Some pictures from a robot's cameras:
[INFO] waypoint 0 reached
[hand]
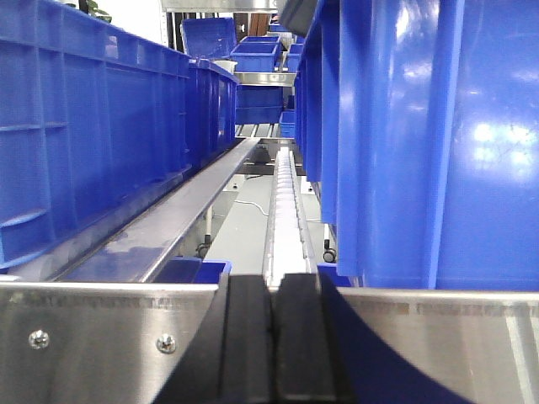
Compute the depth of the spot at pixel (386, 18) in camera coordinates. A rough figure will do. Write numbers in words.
seven inches

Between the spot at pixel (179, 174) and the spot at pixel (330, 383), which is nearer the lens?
the spot at pixel (330, 383)

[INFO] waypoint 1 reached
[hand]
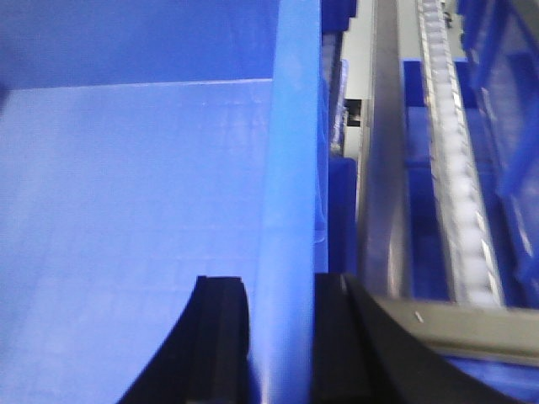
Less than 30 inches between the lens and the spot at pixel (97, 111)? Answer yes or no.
yes

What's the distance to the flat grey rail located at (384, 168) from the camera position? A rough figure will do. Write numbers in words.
eighteen inches

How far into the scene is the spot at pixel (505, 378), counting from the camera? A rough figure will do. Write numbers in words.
thirteen inches

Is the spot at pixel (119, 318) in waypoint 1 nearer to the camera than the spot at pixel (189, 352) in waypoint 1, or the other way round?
the spot at pixel (189, 352) in waypoint 1

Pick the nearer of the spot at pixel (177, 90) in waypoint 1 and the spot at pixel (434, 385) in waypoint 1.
the spot at pixel (434, 385) in waypoint 1

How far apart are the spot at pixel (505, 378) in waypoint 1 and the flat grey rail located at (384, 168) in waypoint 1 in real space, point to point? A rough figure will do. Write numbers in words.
nine inches

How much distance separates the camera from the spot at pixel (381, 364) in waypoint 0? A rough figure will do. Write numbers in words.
three inches

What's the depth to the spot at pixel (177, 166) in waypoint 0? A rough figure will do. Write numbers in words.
twenty-one inches

